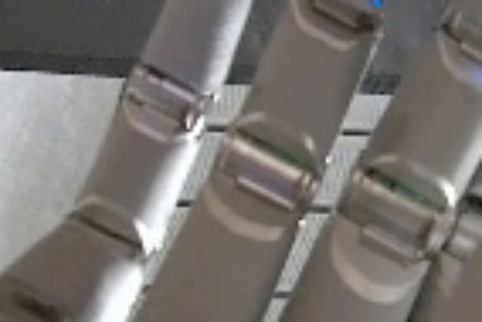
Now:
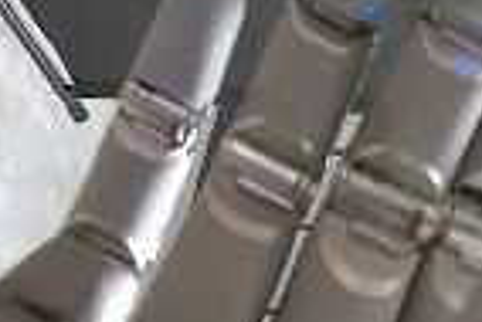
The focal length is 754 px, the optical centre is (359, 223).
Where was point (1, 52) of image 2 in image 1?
out of view
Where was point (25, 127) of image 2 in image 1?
out of view
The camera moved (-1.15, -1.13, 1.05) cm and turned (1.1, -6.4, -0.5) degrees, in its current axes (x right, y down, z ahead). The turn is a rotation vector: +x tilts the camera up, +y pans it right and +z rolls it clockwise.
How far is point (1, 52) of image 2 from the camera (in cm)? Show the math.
In image 1: out of view, so can't triangulate
Depth ≈ 103.3 cm
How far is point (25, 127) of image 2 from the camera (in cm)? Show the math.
In image 1: out of view, so can't triangulate
Depth ≈ 109.5 cm
